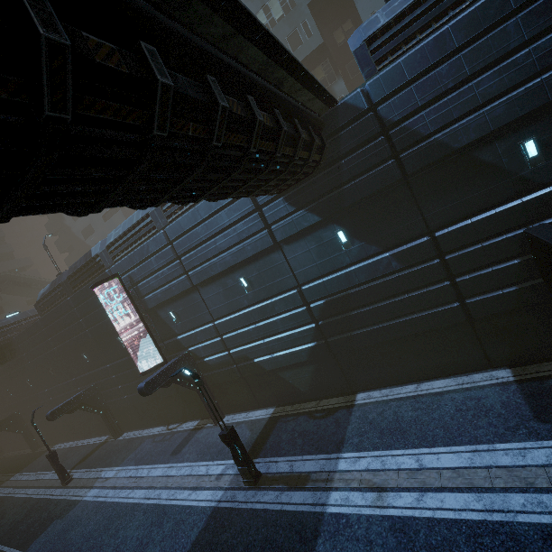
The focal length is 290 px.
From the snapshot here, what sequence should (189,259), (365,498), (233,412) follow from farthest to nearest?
(233,412) → (189,259) → (365,498)

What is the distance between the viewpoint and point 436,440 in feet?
31.6

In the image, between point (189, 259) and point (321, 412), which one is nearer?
point (321, 412)

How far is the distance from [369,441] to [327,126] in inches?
480

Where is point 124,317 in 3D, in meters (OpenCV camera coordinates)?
(-10.47, 2.89, 20.11)

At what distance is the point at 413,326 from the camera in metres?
12.0

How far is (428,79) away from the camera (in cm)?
939

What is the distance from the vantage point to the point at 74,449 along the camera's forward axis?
27147 millimetres

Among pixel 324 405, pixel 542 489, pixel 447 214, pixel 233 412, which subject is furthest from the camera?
pixel 233 412

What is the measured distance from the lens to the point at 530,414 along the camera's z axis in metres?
8.85

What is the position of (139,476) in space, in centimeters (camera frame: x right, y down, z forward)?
(-786, 1155, 1690)

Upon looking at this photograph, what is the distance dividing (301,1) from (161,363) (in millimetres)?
29001

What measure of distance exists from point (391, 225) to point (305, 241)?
3.69 meters

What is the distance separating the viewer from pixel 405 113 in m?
9.94

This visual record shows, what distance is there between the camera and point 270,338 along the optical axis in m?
15.4

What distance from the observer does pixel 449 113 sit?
9419mm

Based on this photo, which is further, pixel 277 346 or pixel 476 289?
pixel 277 346

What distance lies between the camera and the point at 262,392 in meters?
17.0

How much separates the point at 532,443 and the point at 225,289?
1326 centimetres

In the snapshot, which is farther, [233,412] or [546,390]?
[233,412]

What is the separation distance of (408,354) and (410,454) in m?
4.13

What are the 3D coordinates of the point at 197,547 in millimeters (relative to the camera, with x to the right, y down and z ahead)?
(-2774, 9542, 10332)

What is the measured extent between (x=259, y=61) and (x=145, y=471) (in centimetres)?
2066
